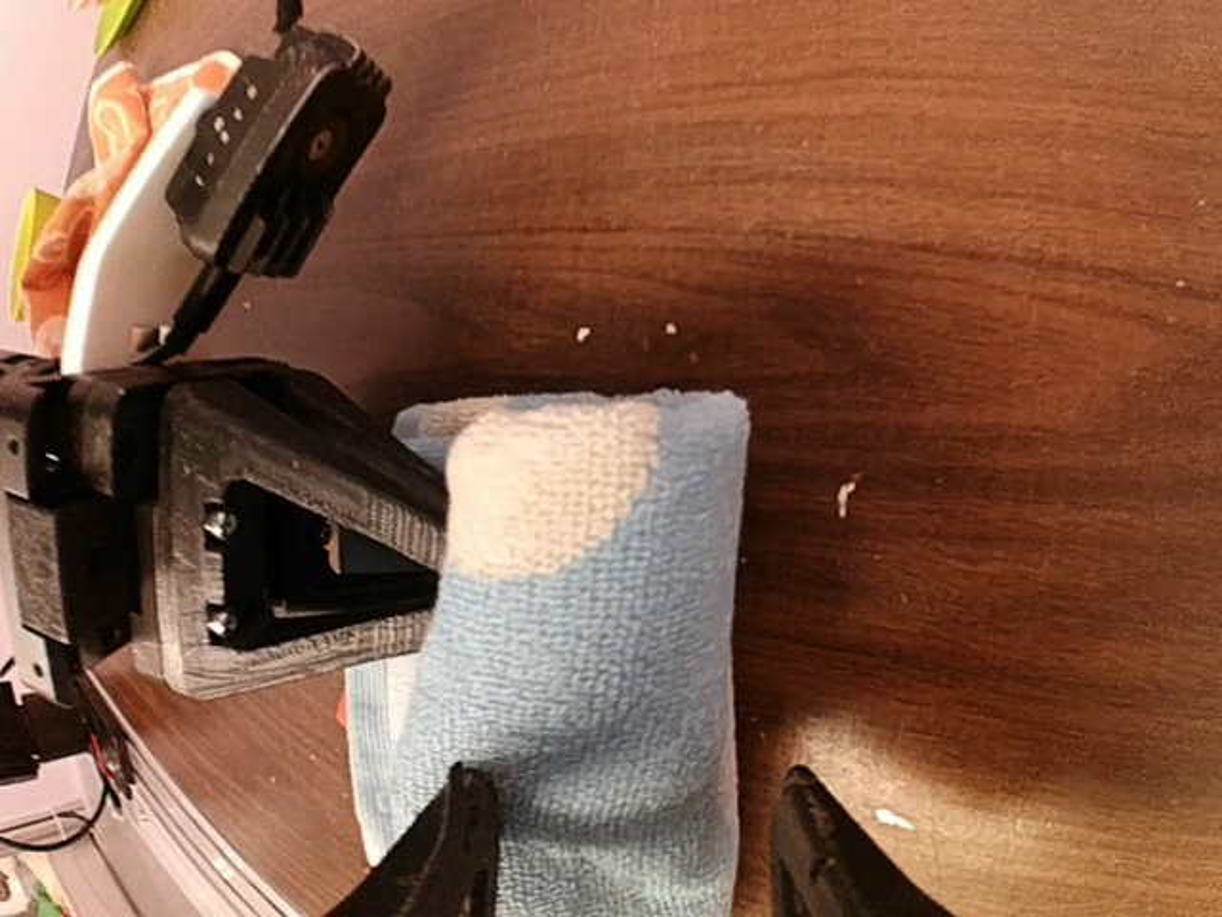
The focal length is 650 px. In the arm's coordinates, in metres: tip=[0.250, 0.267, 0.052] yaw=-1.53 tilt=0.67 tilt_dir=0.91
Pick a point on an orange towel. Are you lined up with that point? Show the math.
Orange towel: at (128, 113)
Going straight down, the gripper lands at: (631, 801)
Gap right in the picture: about -0.358 m
Gap up in the picture: about 0.271 m
Picture right, in the arm's axes = (cos(yaw), sin(yaw)) = (cos(-1.53), sin(-1.53)) = (0.041, -0.999)
Picture up, in the arm's axes = (-sin(yaw), cos(yaw)) = (0.999, 0.041)
Move = gap right * picture right + gap up * picture up = -0.358 * (0.041, -0.999) + 0.271 * (0.999, 0.041) = (0.256, 0.369) m
Goal = tip + move = (0.250, 0.267) + (0.256, 0.369) = (0.506, 0.636) m
Distance to move = sqrt(0.256^2 + 0.369^2) = 0.449 m
Lined up (within 0.02 m)? 0.449 >= 0.02, so no
